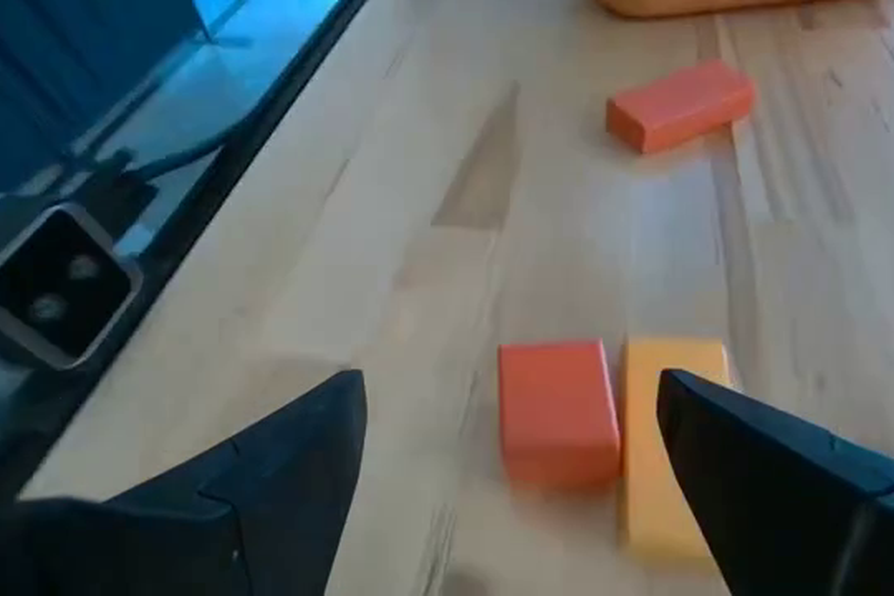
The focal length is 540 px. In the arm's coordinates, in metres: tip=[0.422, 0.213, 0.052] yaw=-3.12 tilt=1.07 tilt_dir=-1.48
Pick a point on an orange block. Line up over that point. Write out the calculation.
Orange block: at (562, 447)
Where the gripper would land: (525, 457)
Offset right in the image ~ 0.009 m
Offset up in the image ~ 0.002 m
Image right, in the arm's axes = (cos(yaw), sin(yaw)) = (cos(-3.12), sin(-3.12)) = (-1.000, -0.022)
Image up, in the arm's axes = (-sin(yaw), cos(yaw)) = (0.022, -1.000)
Move = offset right * image right + offset up * image up = 0.009 * (-1.000, -0.022) + 0.002 * (0.022, -1.000) = (-0.009, -0.002) m
New position = tip + move = (0.422, 0.213) + (-0.009, -0.002) = (0.413, 0.211) m
Length of the move = sqrt((-0.009)**2 + (-0.002)**2) = 0.009 m
Lined up already (within 0.02 m)? 0.009 < 0.02, so yes
